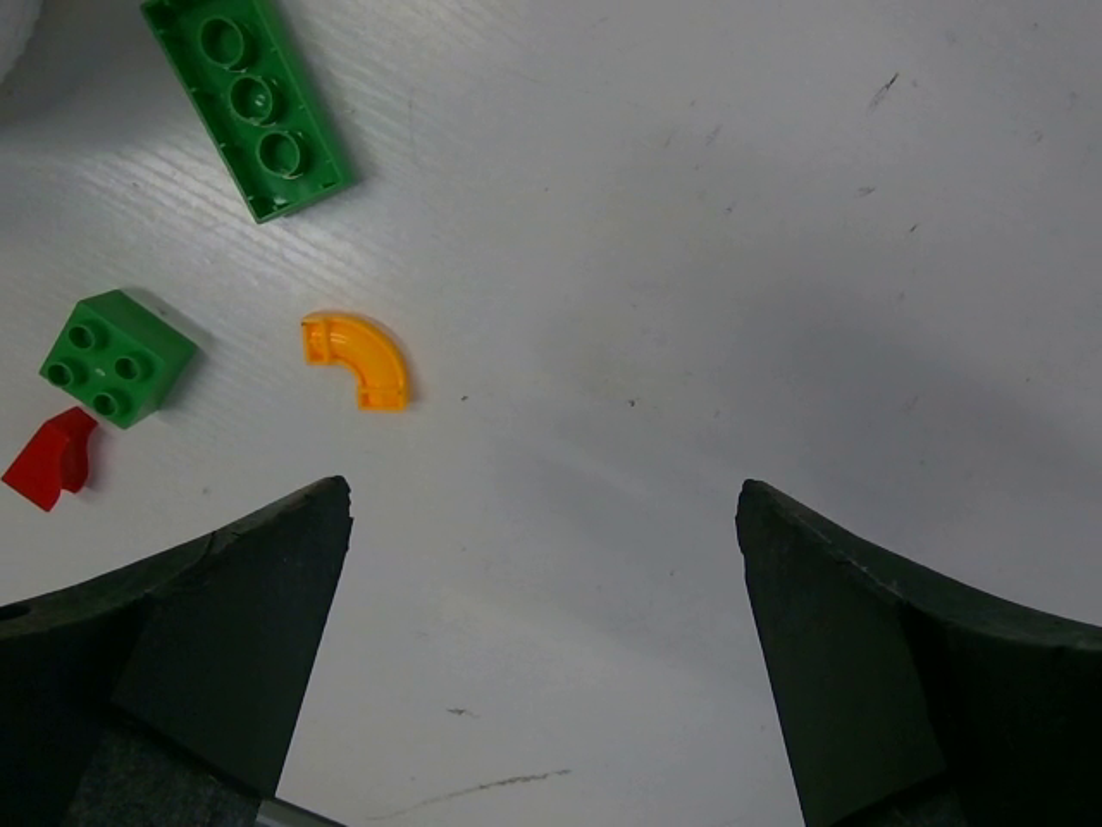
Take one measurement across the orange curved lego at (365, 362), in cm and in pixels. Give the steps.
Real size ~ 4.3 cm
Opposite edges: (310, 315), (409, 401)
Size in pixels = sqrt((409 - 310)**2 + (401 - 315)**2) = 131 px
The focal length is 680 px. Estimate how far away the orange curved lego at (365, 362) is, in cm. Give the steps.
Depth = focal length * real size / size in pixels = 680 * 4.3 / 131 = 22.3 cm
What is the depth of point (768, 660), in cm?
12.6
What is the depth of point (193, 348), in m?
0.230
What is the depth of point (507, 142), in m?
0.206
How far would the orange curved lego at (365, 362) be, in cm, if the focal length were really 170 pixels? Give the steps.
Depth = focal length * real size / size in pixels = 170 * 4.3 / 131 = 5.6 cm
